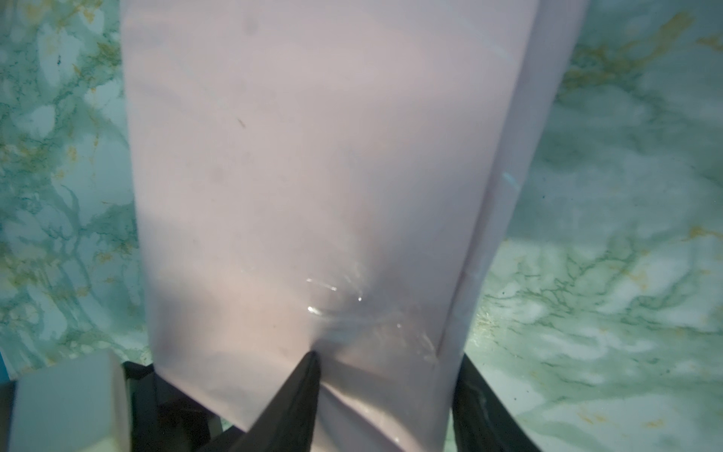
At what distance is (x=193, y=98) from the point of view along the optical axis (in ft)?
0.29

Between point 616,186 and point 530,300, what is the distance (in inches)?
2.55

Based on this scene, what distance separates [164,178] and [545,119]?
0.533 ft

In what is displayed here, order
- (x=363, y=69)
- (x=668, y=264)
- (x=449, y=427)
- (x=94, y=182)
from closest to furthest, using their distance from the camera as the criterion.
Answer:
1. (x=363, y=69)
2. (x=668, y=264)
3. (x=449, y=427)
4. (x=94, y=182)

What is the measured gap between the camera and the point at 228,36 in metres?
0.08

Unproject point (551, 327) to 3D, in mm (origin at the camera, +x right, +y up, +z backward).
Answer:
(91, -55, -136)

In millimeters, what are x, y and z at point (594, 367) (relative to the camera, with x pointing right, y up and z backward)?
(112, -74, -134)

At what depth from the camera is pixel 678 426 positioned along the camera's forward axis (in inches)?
5.05

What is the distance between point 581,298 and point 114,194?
35.5 cm

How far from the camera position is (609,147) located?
11.3 cm

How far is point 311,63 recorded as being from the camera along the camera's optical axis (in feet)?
0.23

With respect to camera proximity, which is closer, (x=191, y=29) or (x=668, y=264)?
(x=191, y=29)

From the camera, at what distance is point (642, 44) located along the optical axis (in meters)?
0.10

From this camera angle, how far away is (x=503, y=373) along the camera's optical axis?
0.490 ft

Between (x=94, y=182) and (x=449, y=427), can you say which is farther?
(x=94, y=182)

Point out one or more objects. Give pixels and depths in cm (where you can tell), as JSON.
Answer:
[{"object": "white-grey block", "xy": [58, 399]}, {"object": "green marbled table", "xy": [626, 274], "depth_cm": 12.1}]

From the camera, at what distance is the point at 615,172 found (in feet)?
0.38

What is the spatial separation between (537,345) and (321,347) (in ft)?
0.39
